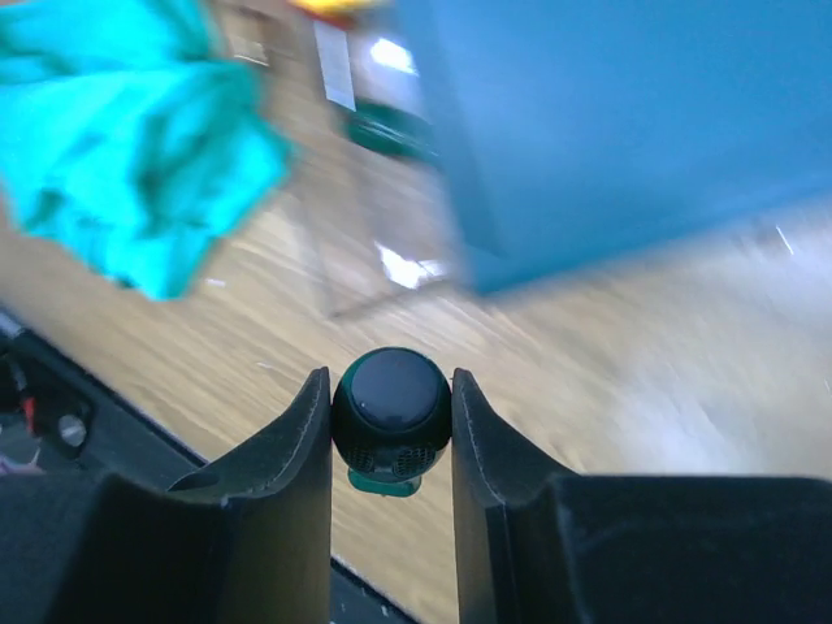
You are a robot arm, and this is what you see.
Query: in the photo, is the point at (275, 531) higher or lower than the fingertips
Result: The point at (275, 531) is lower in the photo.
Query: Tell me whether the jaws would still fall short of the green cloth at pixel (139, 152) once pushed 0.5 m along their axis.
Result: nope
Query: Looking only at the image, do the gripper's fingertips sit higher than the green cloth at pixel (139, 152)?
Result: Nope.
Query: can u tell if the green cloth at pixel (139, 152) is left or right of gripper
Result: Left, I think.
